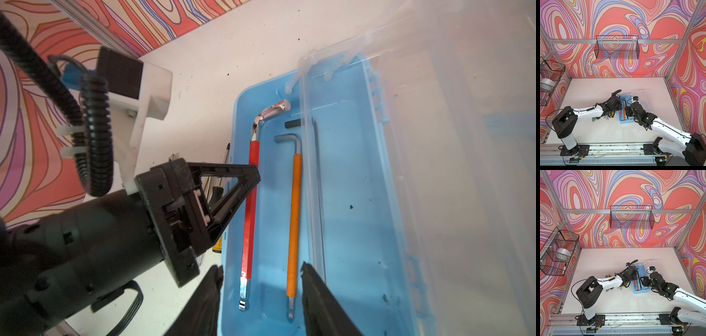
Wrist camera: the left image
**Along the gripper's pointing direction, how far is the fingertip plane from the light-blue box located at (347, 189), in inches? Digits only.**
4.8

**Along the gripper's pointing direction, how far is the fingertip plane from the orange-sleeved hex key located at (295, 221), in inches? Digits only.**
4.5

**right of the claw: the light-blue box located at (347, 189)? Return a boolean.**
true

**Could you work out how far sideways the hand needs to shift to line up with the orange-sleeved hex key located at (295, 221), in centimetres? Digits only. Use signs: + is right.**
4.8

